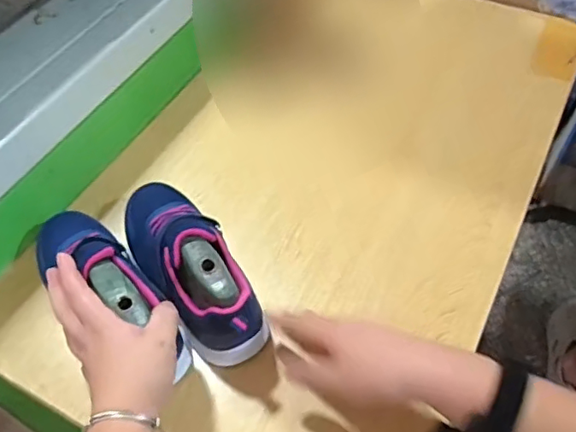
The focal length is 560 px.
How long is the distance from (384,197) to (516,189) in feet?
0.495

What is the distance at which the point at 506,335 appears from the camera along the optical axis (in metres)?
1.381

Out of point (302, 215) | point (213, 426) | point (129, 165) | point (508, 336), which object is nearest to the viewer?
point (213, 426)

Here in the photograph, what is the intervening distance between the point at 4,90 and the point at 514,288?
4.257 ft

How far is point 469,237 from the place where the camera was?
24.21 inches

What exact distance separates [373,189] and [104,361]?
0.370 meters

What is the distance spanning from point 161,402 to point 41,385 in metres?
0.166

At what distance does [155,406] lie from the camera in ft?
1.388

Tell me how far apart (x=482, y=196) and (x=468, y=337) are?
0.599 ft

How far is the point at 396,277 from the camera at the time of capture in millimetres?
592

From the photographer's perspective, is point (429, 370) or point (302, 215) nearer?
point (429, 370)

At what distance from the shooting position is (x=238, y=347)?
0.515 meters

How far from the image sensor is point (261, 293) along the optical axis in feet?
1.913

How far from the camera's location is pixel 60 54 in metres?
0.628

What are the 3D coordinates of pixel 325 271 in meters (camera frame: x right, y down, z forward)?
(0.039, 0.058, 0.590)

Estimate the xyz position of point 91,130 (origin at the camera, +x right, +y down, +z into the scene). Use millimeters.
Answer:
(-229, -100, 650)

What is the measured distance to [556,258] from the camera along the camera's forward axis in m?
1.512

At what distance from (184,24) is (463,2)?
45.2cm

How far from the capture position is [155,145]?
0.722 m

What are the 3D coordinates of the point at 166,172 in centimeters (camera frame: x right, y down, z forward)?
(-15.3, -5.4, 70.0)

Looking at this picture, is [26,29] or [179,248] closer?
[179,248]

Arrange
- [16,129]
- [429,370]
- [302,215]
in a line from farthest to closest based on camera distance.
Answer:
[302,215]
[16,129]
[429,370]

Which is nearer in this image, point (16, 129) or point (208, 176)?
point (16, 129)
